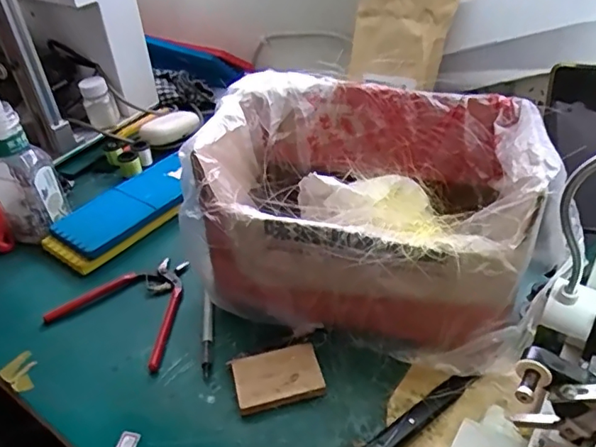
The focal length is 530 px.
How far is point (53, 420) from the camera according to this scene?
1.434 feet

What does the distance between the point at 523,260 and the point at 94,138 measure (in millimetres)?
610

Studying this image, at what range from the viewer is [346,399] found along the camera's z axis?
435 millimetres

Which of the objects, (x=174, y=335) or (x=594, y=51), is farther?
(x=594, y=51)

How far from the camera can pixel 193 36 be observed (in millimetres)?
1054

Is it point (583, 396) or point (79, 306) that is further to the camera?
point (79, 306)

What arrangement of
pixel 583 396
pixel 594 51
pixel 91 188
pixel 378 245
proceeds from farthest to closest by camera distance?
pixel 91 188
pixel 594 51
pixel 378 245
pixel 583 396

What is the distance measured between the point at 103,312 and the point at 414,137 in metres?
0.35

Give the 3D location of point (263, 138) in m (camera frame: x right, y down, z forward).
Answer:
(-0.034, -0.084, 0.526)

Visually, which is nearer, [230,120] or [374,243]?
[374,243]

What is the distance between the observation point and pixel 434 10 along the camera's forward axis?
0.63 metres

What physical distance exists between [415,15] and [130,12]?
1.324 ft

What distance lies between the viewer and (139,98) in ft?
2.67

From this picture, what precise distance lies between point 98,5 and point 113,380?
517 millimetres

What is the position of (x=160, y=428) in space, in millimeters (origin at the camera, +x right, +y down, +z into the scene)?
(-111, 167, 432)

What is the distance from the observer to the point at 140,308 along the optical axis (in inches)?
20.78

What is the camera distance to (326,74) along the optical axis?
1.768ft

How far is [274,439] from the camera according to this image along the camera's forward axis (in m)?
0.42

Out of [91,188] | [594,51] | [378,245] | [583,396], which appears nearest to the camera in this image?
[583,396]

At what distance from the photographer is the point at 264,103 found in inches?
20.55

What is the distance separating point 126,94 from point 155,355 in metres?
0.45

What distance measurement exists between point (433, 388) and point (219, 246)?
8.50 inches

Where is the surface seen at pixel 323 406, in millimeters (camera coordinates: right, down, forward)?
(21, 149, 435)
